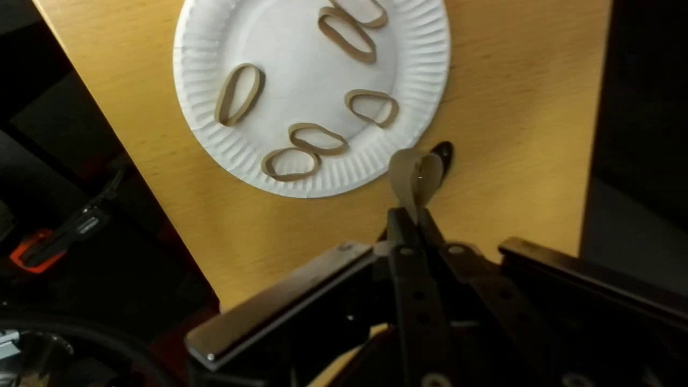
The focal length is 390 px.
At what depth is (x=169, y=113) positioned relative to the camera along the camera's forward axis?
1.057 feet

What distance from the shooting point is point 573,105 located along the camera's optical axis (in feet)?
1.41

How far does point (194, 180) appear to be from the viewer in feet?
1.17

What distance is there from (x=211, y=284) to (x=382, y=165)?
22.3cm

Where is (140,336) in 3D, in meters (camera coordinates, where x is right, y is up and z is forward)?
(-0.223, -0.157, 0.432)

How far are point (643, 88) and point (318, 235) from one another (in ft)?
3.83

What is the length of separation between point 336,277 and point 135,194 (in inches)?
12.45

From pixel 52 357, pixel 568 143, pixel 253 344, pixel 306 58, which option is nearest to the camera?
pixel 253 344

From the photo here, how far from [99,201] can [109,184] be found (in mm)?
39

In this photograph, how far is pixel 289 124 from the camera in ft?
1.15

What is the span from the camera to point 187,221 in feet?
1.24

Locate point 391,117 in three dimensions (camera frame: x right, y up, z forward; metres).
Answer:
(0.045, 0.071, 0.366)

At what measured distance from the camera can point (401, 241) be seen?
14.0 cm

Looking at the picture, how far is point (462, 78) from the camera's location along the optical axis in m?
0.38

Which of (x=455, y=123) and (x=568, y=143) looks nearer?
(x=455, y=123)

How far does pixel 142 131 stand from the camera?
324 mm

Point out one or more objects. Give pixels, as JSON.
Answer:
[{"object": "tan rubber band", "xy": [401, 171]}]

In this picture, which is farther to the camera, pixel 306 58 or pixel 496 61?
pixel 496 61
